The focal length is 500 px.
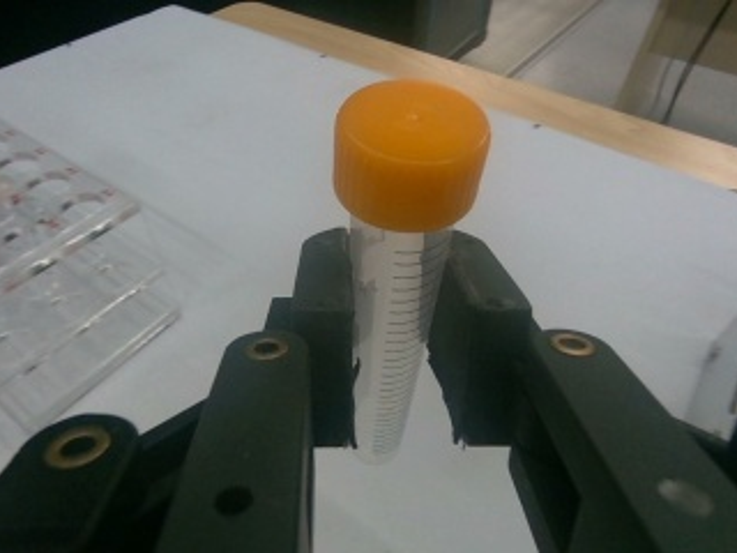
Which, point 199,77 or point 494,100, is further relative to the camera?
point 494,100

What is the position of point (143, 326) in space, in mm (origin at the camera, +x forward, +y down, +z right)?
(236, 24, -107)

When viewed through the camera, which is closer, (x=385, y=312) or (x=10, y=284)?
(x=385, y=312)

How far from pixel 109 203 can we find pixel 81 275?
0.233 feet

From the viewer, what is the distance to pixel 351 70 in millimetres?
428

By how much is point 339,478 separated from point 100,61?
0.417m

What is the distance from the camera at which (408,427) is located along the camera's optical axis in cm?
20.9

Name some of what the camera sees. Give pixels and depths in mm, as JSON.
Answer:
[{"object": "orange screw cap", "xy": [411, 160], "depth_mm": 54}]

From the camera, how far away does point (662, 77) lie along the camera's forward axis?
4.360 feet

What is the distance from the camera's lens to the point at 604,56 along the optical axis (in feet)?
6.818

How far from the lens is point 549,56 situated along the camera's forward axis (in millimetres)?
2058

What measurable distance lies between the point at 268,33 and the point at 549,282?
41.7 cm

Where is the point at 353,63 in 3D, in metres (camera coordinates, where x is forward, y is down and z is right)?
(0.481, -0.205, -0.015)

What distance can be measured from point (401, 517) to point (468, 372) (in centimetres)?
13.1

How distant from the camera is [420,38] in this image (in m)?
1.478

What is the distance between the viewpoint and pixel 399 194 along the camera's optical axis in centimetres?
5.7

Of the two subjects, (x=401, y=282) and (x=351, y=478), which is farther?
(x=351, y=478)

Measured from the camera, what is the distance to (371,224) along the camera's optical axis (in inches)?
2.49
